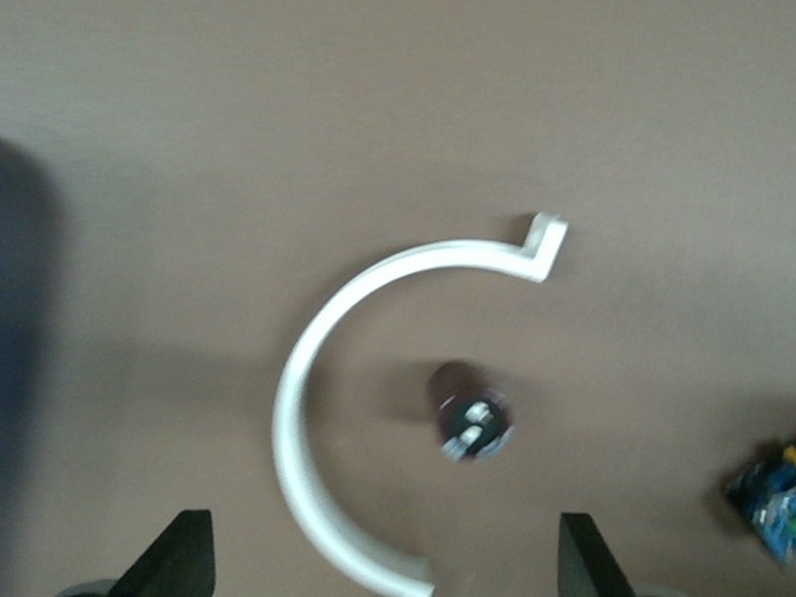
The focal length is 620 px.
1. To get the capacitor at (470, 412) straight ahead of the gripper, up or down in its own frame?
up
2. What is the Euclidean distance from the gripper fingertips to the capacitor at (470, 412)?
approximately 7.7 cm
